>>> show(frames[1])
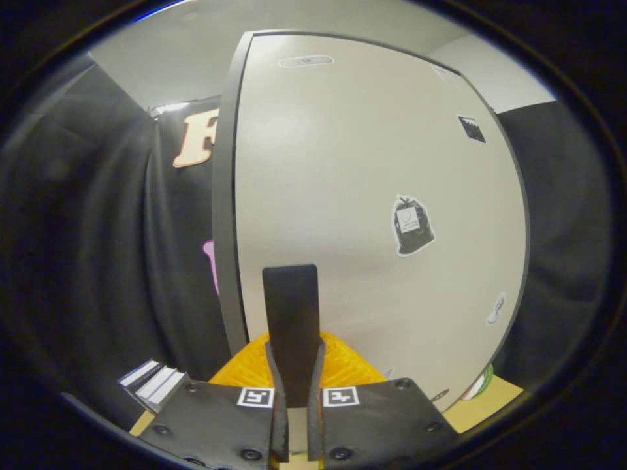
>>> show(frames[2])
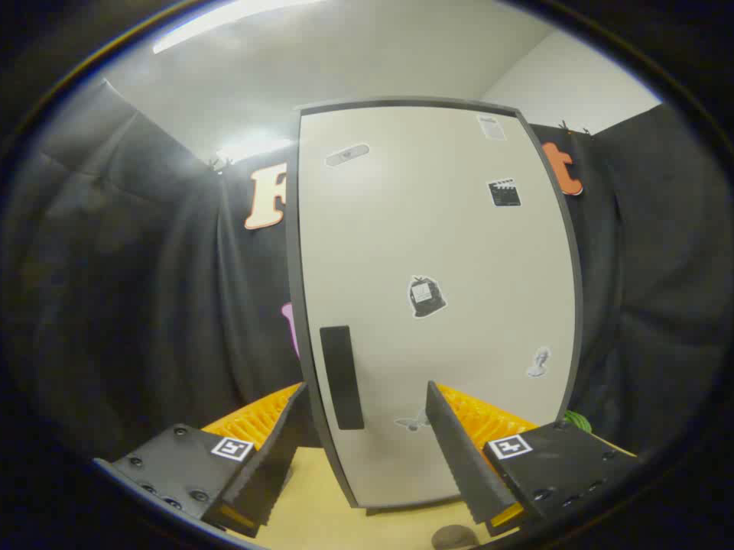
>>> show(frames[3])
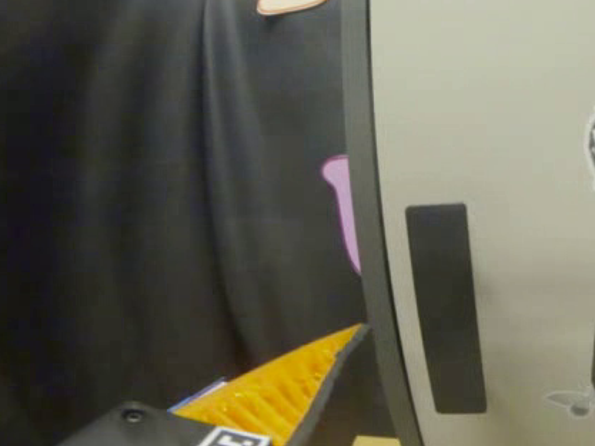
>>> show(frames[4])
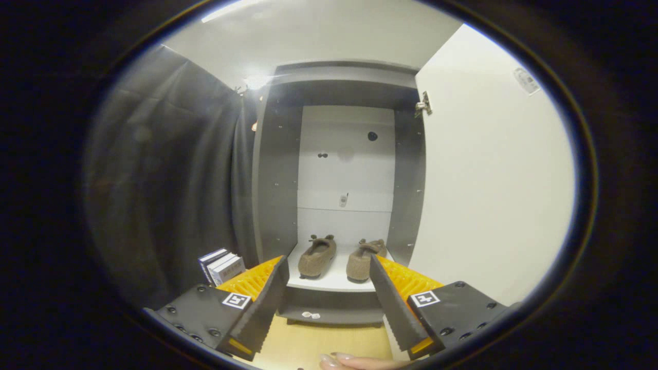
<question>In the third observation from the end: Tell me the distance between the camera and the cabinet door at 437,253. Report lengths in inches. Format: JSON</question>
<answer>{"answer_in": 9.7}</answer>
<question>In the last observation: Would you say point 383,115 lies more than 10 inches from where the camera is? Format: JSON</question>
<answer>{"answer": true}</answer>
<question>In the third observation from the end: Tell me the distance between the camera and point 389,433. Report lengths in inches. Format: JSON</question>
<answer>{"answer_in": 9.1}</answer>
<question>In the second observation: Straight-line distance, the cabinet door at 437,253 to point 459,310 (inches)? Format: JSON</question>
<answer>{"answer_in": 2.8}</answer>
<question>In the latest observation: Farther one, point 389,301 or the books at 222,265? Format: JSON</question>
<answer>{"answer": "books at 222,265"}</answer>
